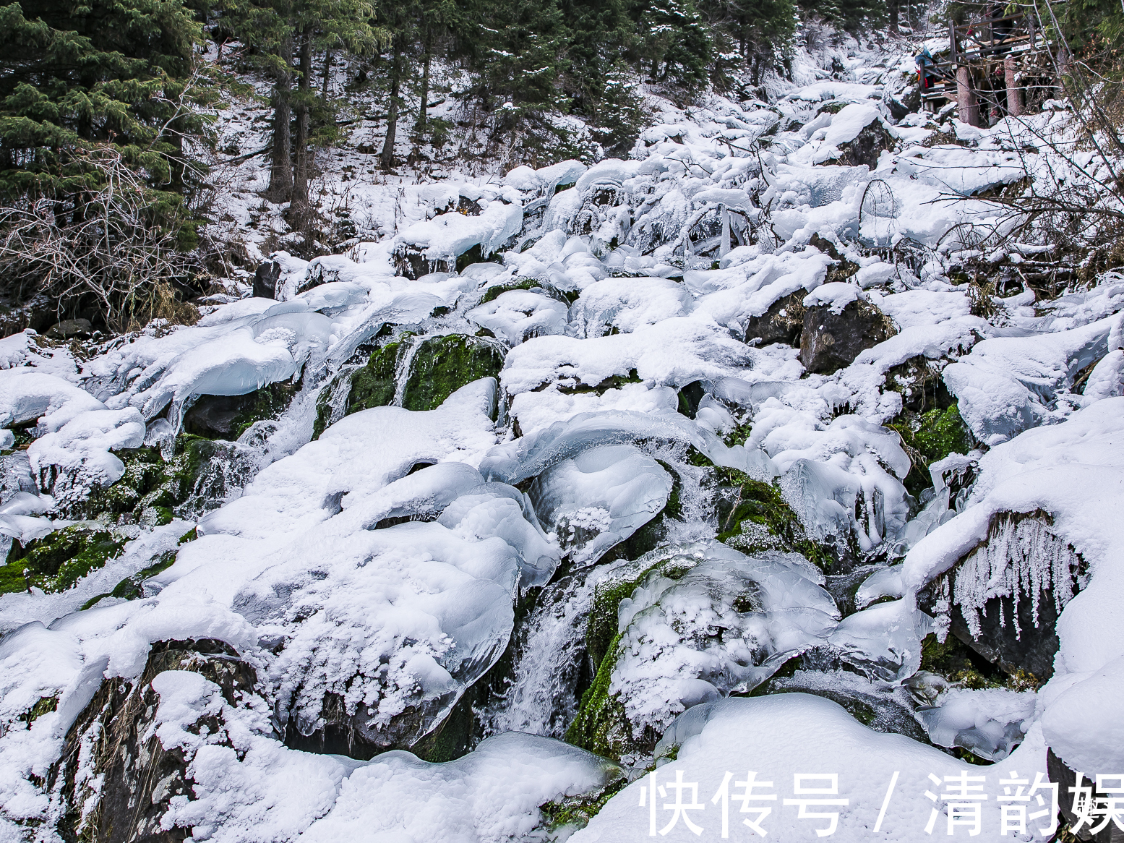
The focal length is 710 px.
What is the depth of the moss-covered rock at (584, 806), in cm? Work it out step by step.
Edge pixels: (541, 812), (627, 782)
True size ~ 36.5 cm
Size in pixels = sqrt((627 - 541)**2 + (812 - 782)**2) = 91 px
Distance from the camera = focal length * true size / size in pixels = 710 * 36.5 / 91 = 284.8 cm
